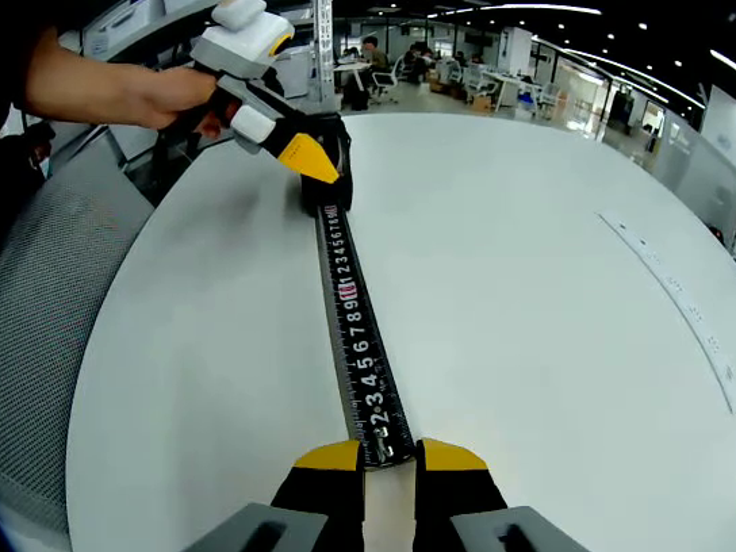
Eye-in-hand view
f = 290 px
1. Estimate how far from the lens the spot at 290,296 is.
About 18.6cm
2. Camera-wise, the blade at 357,340 or the case at 326,196, which is closer?
The blade
3. What's the z-distance of the spot at 152,257 from the camera?
About 22.9cm
4. Camera-to-spot at 365,352 range?
About 14.1cm
5. Has the spot at 491,451 got more than 28cm of space between it and the camera? Answer yes or no.
No
6. depth of the spot at 249,329
About 16.8cm
7. Find the distance between the spot at 363,240 and the camera.
About 22.5cm
8. Find the depth of the spot at 168,447.
About 11.1cm
